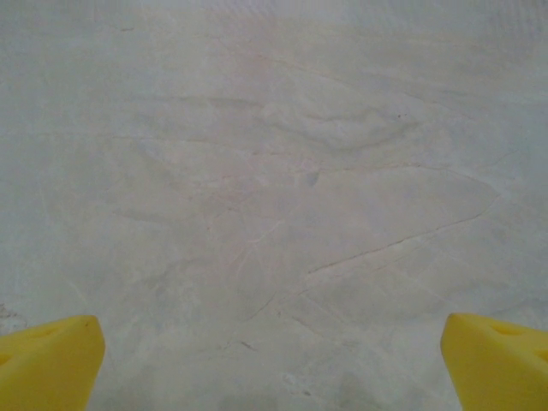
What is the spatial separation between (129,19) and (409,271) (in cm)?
25.6

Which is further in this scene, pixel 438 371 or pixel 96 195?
pixel 96 195

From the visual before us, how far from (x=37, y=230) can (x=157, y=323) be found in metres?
0.070

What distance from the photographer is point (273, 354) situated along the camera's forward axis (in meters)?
0.127

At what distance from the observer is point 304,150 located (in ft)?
0.615

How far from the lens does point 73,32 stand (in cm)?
23.2

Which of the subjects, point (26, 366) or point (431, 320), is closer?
point (26, 366)

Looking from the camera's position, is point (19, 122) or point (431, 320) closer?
point (431, 320)

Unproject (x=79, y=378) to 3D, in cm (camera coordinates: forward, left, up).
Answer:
(9.0, 5.1, -4.7)

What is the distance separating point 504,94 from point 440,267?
0.161 metres

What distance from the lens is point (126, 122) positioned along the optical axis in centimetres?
18.8

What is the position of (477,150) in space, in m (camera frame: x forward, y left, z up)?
(0.201, -0.125, 0.034)

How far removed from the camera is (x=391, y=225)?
165 mm

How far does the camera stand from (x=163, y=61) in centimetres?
22.2

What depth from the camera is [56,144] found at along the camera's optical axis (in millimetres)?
175

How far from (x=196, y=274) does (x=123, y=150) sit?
0.269 feet

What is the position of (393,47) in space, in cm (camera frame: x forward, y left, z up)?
(25.7, -9.6, 12.2)

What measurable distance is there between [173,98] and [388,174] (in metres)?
0.133

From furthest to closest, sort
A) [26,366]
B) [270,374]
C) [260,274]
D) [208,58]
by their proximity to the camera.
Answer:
1. [208,58]
2. [260,274]
3. [270,374]
4. [26,366]

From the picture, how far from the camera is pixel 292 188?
172mm

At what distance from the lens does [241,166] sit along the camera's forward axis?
0.581 feet

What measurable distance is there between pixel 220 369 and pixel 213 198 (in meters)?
0.077

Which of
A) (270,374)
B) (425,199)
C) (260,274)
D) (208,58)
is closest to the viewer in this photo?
(270,374)
